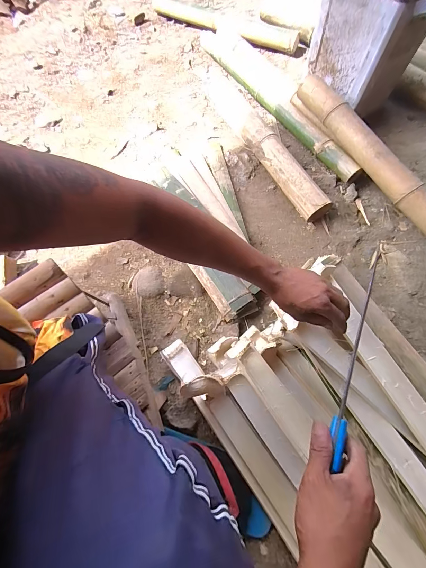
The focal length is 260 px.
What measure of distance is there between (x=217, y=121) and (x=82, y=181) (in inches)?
33.15

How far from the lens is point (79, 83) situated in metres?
0.990

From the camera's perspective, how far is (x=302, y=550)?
0.272 m

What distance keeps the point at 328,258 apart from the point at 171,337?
41.8 cm

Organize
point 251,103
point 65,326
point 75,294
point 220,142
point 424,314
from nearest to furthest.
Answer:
1. point 65,326
2. point 75,294
3. point 424,314
4. point 220,142
5. point 251,103

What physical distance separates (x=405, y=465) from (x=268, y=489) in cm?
25.2

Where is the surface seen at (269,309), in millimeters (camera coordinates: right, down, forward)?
(149, 52, 692)

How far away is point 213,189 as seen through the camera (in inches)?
30.09

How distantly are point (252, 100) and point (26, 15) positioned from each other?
1.306 metres

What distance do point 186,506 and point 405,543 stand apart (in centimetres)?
55.1

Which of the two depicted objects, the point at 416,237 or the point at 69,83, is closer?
the point at 416,237

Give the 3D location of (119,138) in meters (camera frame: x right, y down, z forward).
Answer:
(-0.337, -0.539, 0.903)

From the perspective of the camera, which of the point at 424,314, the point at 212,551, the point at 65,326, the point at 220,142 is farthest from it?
the point at 220,142

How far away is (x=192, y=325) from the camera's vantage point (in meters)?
0.695

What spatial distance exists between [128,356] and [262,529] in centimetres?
39.4

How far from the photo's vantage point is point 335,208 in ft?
2.391

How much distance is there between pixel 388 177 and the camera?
64.6cm

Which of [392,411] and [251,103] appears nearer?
[392,411]

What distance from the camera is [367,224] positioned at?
724 millimetres

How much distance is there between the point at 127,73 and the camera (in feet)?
3.310

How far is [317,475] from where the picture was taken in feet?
0.981

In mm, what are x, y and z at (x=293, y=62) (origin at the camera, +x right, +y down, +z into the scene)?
(356, -994, 1000)

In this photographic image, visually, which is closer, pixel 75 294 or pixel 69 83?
pixel 75 294
